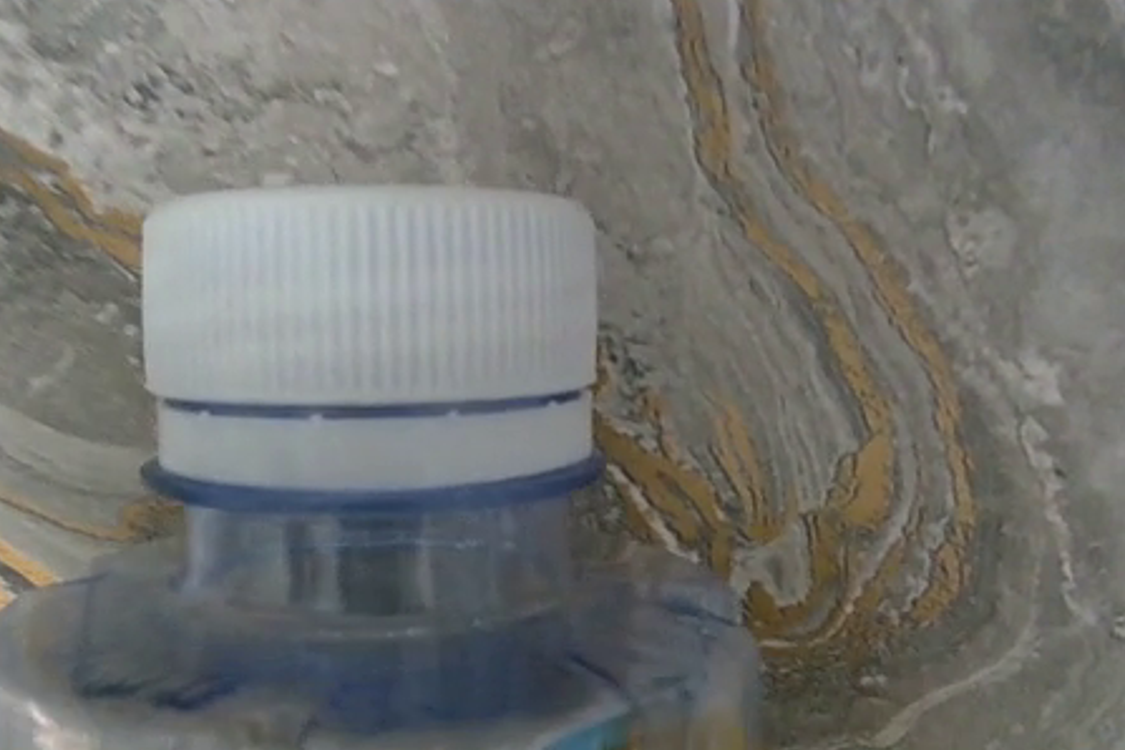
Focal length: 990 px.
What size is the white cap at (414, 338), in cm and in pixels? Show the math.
Actual size ≈ 3.8 cm
Opposite edges: (144, 338), (595, 338)
Size in pixels = 595 − 144 = 451 px
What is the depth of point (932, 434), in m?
0.10
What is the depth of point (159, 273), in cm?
7.7
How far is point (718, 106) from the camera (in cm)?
9.6
